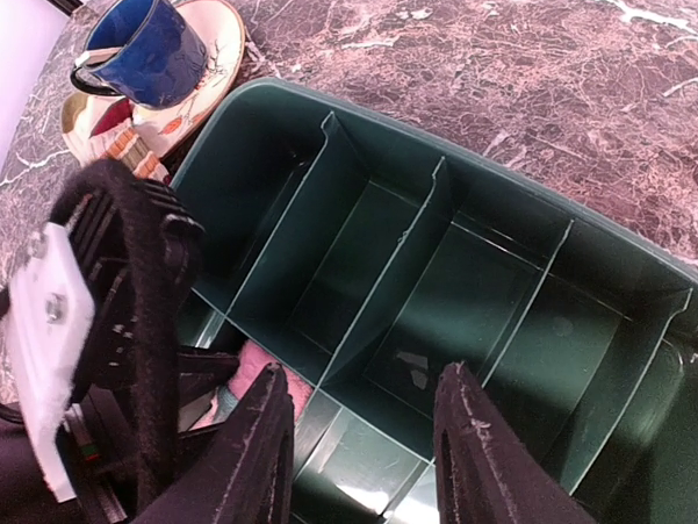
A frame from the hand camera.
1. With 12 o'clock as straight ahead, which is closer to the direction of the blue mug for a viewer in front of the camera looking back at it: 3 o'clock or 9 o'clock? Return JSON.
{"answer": "3 o'clock"}
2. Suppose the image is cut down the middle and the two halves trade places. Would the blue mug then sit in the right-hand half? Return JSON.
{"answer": "yes"}
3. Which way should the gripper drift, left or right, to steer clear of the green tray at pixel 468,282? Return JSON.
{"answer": "left"}
